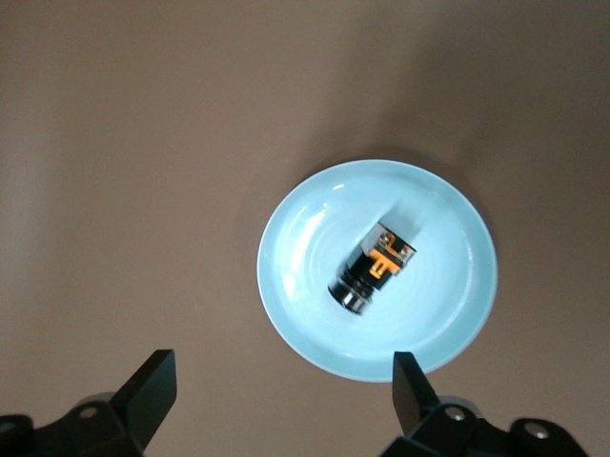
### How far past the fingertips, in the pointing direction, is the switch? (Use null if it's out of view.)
9.9 centimeters

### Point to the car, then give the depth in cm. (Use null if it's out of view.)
null

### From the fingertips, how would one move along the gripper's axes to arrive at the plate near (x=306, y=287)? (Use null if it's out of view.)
right: 0.9 centimeters / up: 0.4 centimeters / forward: 14.8 centimeters

